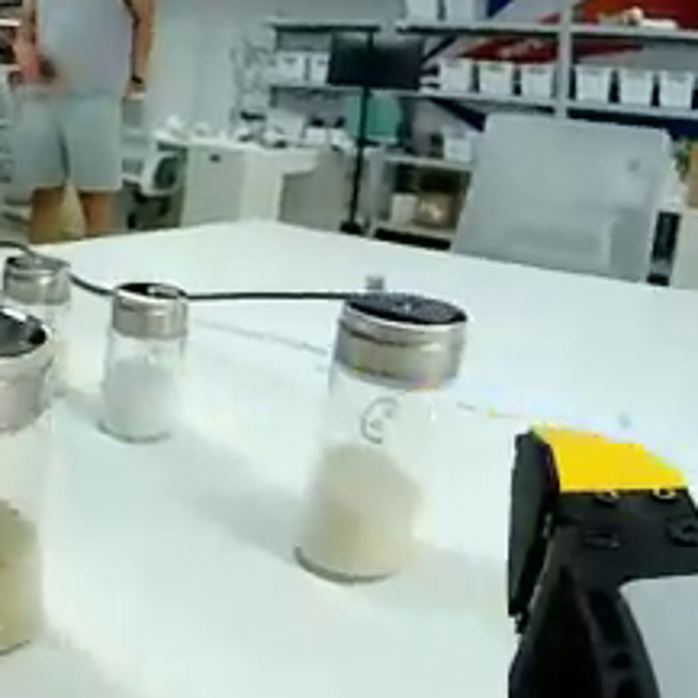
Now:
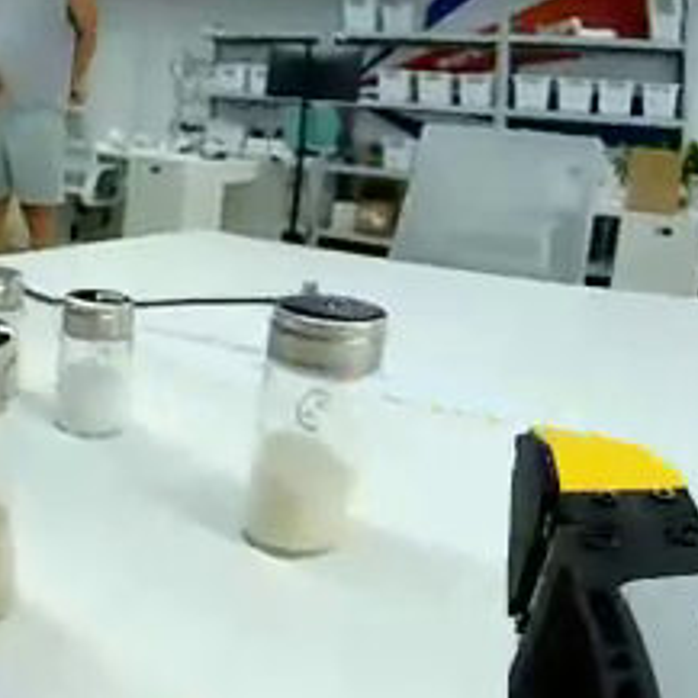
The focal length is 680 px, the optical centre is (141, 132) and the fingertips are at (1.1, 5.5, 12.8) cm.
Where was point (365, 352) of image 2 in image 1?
[442, 359]
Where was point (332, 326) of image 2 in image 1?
[409, 330]
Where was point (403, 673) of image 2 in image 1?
out of view
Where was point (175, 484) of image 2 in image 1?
[225, 494]
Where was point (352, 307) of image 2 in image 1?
[430, 308]
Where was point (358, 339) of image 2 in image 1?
[436, 344]
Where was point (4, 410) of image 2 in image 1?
[37, 417]
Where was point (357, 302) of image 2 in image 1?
[435, 303]
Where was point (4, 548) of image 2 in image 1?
[32, 566]
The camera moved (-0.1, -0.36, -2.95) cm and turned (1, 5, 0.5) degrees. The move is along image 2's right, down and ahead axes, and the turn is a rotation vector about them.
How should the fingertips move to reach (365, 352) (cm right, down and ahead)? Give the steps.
In image 1: (442, 359)
Lens distortion: too large to triangulate
Depth ≈ 27.2 cm
Right of the camera ≈ 9.7 cm
Down from the camera ≈ 9.5 cm
From the fingertips = (right, down, depth) − fingertips = (9.7, 9.5, 27.2) − (1.1, 5.5, 12.8) = (8.6, 4.0, 14.4) cm
Between the fingers? no
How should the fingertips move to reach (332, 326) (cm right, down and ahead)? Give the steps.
In image 1: (409, 330)
Lens distortion: too large to triangulate
Depth ≈ 27.3 cm
Right of the camera ≈ 8.2 cm
Down from the camera ≈ 8.3 cm
From the fingertips = (right, down, depth) − fingertips = (8.2, 8.3, 27.3) − (1.1, 5.5, 12.8) = (7.1, 2.8, 14.5) cm
Between the fingers? no
